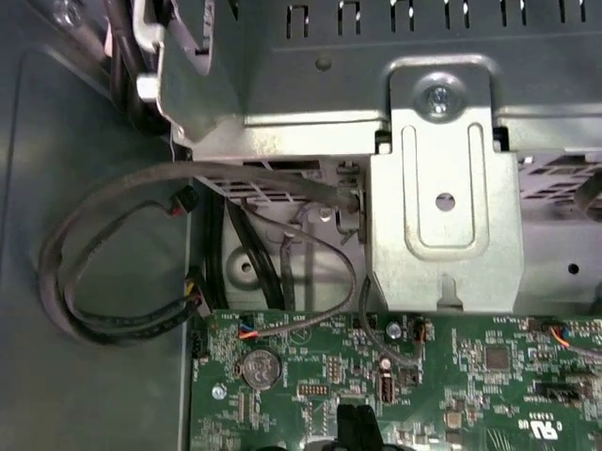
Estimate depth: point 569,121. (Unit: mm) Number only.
116
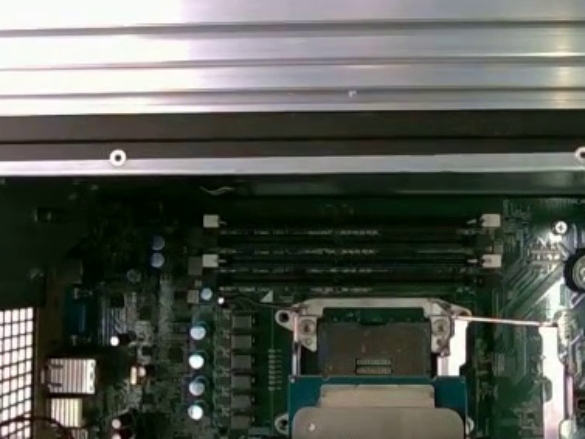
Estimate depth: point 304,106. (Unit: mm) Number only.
350
